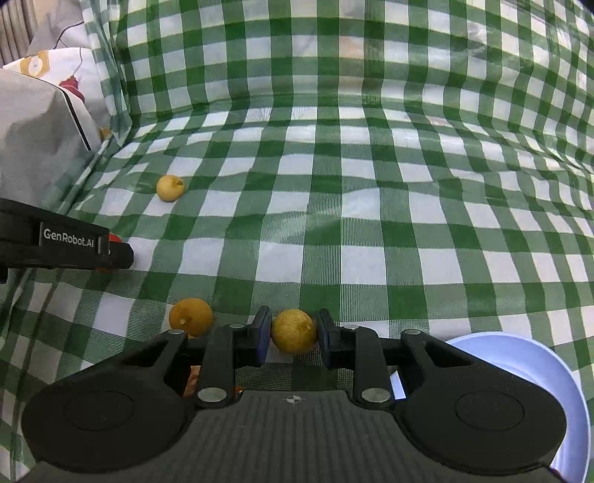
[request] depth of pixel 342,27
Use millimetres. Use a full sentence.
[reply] The range from the camera to pixel 342,27 is 302mm.
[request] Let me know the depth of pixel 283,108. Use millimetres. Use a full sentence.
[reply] The range from the camera to pixel 283,108 is 392mm.
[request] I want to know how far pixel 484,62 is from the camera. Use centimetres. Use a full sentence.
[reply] The distance from the camera to pixel 484,62 is 29.7cm.
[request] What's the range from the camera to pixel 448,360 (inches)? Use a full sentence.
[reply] Measured from the camera, pixel 448,360 is 2.8in away.
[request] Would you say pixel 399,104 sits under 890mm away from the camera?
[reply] Yes
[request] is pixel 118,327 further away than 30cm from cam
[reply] No
